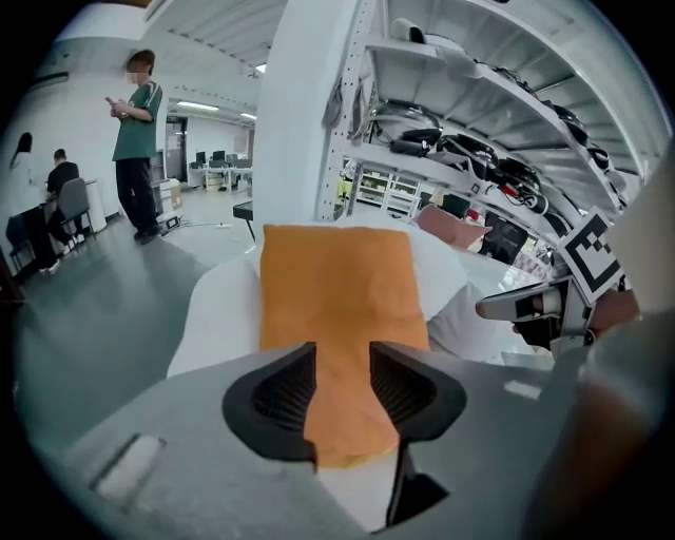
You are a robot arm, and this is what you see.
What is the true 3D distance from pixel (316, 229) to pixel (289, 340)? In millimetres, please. Roughly 236 millimetres.
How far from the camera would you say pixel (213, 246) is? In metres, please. It's about 1.569 metres away.
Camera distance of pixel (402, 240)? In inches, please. Close to 16.0 inches.
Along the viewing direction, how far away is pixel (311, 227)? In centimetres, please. Roughly 35.5 centimetres from the viewpoint.
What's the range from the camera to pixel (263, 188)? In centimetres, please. 48.7 centimetres from the camera.
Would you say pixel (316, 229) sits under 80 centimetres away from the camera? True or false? true
